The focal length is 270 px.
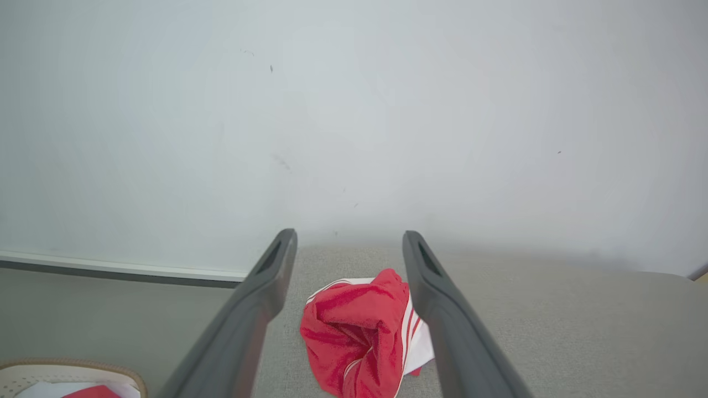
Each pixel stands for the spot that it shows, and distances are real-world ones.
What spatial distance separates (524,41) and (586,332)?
0.453 meters

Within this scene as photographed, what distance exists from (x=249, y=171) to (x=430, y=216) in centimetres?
37.6

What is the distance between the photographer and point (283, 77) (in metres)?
0.406

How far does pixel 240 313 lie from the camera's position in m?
0.070

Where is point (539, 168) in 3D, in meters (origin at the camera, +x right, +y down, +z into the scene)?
(0.335, -0.094, 0.470)

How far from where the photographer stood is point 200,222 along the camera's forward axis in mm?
611

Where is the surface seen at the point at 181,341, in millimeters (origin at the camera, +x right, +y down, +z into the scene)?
(-422, 300, 654)

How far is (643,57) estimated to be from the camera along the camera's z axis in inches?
13.64

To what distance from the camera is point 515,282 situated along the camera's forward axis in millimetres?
478

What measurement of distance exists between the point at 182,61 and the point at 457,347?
514 millimetres

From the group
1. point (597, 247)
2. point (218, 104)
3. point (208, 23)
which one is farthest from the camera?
point (597, 247)

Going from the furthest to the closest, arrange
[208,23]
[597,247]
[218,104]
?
[597,247] > [218,104] > [208,23]

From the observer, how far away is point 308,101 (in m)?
0.428

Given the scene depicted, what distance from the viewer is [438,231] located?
589 mm

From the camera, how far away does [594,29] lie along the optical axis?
0.334m

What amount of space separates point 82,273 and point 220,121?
2.246ft

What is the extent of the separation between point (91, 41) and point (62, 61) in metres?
0.072

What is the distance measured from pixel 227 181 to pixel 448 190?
43.6 centimetres

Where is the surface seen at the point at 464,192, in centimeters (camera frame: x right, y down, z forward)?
(21.7, -5.6, 51.8)

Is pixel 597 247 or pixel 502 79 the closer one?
pixel 502 79

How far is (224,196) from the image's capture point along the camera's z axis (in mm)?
559

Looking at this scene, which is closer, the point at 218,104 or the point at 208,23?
the point at 208,23
